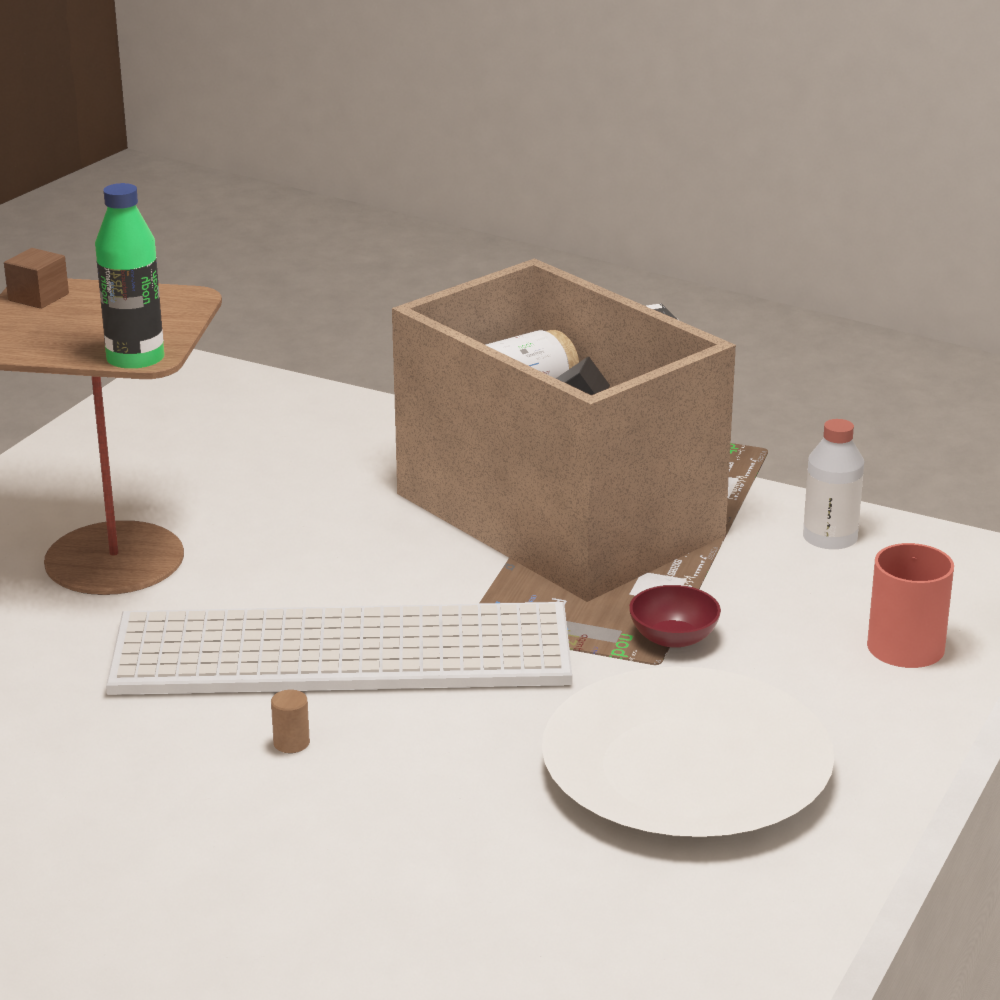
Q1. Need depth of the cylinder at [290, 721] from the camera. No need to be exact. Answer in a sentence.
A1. The cylinder at [290, 721] sits about 2.0 m away.

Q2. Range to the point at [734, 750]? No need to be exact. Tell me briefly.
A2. 2.0 m, roughly.

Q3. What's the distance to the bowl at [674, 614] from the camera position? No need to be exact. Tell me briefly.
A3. 2.2 m.

